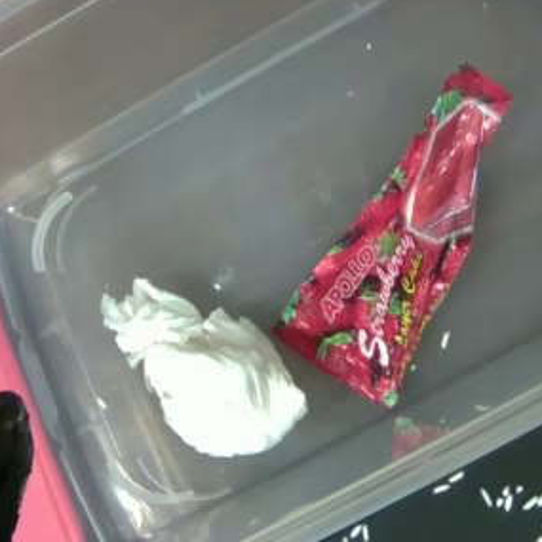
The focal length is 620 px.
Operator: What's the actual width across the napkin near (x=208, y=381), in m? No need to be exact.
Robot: About 0.04 metres.
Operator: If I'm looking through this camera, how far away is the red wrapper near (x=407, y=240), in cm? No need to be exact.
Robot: About 24 centimetres.
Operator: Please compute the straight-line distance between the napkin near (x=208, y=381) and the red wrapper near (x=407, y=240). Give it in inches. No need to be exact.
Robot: About 4 inches.
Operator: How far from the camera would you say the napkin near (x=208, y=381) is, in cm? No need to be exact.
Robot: About 21 centimetres.
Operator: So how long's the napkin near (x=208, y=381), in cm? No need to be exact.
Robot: About 8 centimetres.
